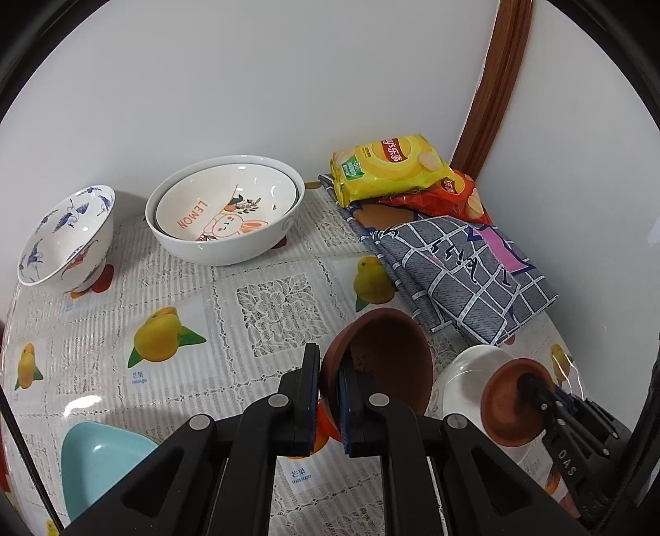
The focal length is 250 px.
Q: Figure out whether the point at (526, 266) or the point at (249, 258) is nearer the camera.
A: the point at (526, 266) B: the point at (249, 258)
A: B
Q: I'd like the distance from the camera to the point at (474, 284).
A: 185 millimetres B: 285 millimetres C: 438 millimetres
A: B
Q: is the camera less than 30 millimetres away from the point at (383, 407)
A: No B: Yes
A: A
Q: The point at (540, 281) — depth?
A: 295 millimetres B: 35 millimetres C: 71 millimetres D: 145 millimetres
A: A
